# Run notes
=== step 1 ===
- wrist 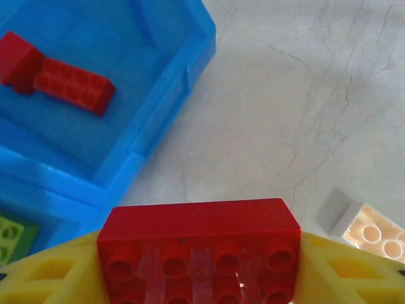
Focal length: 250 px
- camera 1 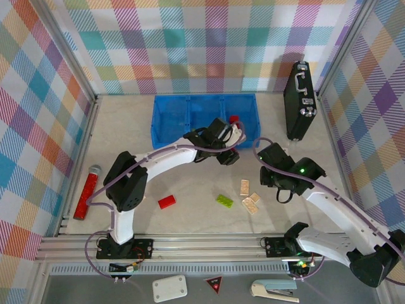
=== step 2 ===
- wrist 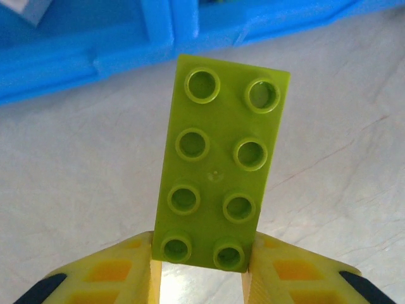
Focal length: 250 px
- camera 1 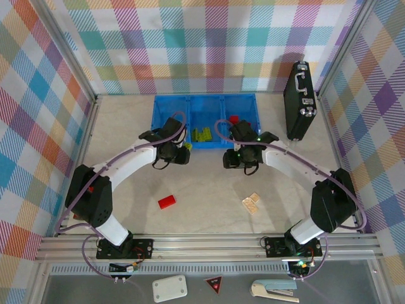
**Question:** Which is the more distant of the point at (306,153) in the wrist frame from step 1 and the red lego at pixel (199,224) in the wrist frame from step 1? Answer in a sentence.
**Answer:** My answer is the point at (306,153) in the wrist frame from step 1.

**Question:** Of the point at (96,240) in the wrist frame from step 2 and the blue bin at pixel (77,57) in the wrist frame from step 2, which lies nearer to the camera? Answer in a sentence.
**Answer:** The blue bin at pixel (77,57) in the wrist frame from step 2 is nearer the lens.

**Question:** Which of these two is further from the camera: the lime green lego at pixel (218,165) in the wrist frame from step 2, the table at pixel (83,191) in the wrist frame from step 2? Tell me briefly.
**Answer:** Looks like the table.

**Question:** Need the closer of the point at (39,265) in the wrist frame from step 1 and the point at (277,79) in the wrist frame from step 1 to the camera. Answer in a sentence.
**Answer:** That's the point at (39,265) in the wrist frame from step 1.

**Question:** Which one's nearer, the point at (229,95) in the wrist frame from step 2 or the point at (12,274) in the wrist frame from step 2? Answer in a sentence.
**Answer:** I'd say the point at (229,95) in the wrist frame from step 2.

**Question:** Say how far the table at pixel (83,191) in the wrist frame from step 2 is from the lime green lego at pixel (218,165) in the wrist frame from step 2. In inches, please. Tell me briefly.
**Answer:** approx 5.2 in

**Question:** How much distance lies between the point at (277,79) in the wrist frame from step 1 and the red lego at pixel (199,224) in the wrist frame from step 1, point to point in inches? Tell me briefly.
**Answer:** Just about 7.4 in.

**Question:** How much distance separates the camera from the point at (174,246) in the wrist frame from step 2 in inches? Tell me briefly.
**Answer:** I'd estimate 3.2 in.

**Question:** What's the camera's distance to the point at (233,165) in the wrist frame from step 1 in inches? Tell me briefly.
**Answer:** About 8.4 in from the camera.

